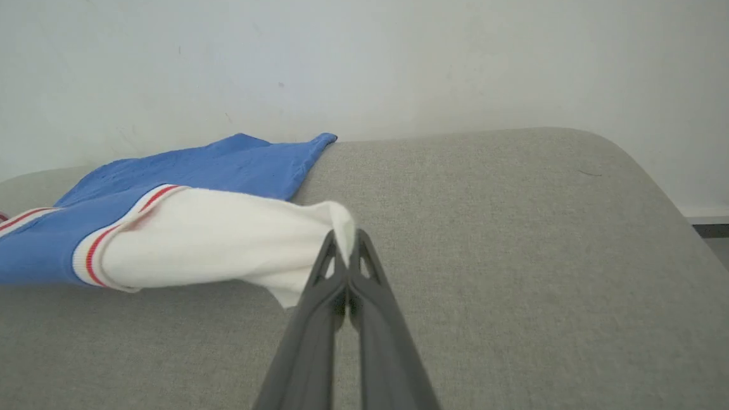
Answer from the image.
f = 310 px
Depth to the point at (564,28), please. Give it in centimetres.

43.1 centimetres

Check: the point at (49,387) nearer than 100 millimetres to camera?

No

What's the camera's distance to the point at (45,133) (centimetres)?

61.4 centimetres

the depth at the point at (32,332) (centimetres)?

25.8 centimetres

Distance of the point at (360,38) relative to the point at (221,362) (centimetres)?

43.9 centimetres

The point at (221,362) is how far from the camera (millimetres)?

224 millimetres

